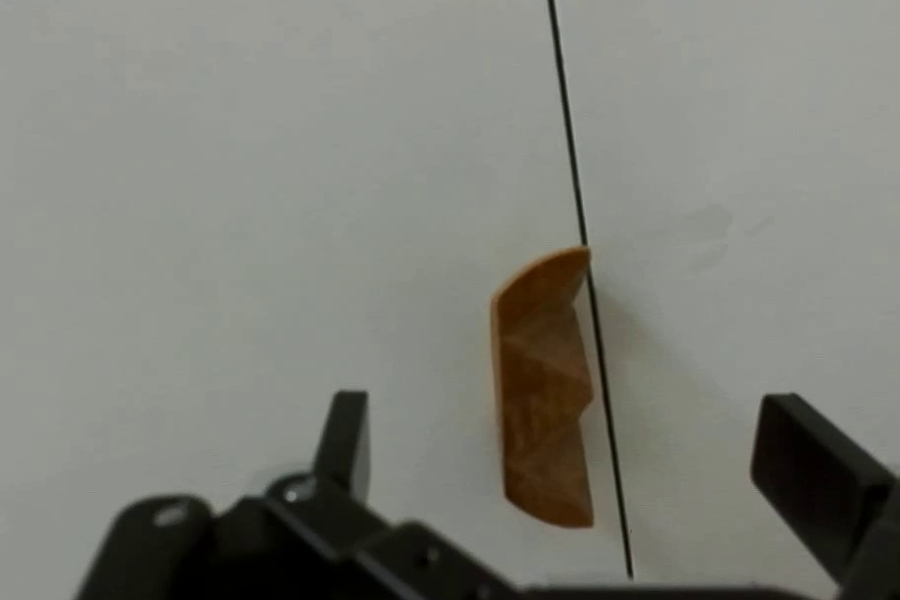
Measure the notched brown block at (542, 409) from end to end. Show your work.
Actual span ≈ 6.7 cm
Edge pixels: (539, 260), (545, 520)
Span in pixels = √((545 - 539)² + (520 - 260)²) = 260 px
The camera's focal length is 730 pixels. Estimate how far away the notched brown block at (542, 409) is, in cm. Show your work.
Depth = focal length × actual span / span in pixels = 730 × 6.7 / 260 = 18.8 cm
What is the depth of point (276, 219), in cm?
19.2
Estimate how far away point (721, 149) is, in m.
0.19
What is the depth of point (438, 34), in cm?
17.8
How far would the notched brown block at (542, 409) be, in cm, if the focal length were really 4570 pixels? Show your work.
Depth = focal length × actual span / span in pixels = 4570 × 6.7 / 260 = 117.8 cm
